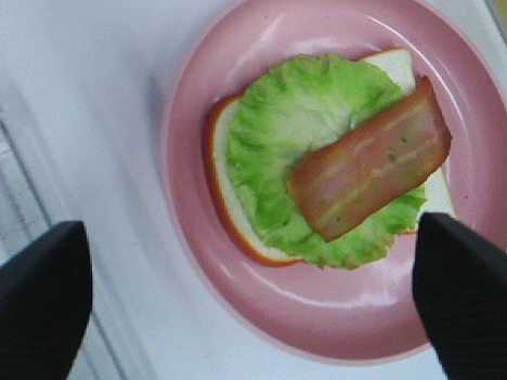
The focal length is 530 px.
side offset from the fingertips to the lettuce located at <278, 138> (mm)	18 to the right
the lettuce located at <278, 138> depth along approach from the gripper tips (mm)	158
